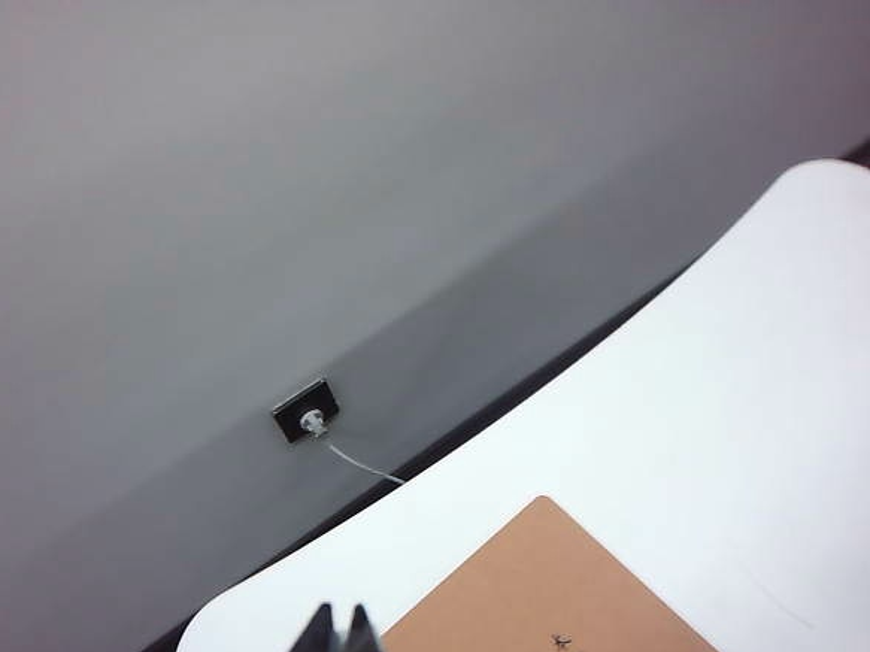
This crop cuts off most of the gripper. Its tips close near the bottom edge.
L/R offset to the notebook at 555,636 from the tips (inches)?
The lateral shift required before the jaws line up with the notebook at 555,636 is 4.1 in to the right.

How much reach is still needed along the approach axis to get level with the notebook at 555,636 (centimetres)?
Along the tool axis, the notebook at 555,636 sits beyond the tool tip by 23.1 cm.

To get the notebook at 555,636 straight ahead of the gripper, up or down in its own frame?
In the end effector's frame, pointing straight at the notebook at 555,636 requires the gripper to move down.

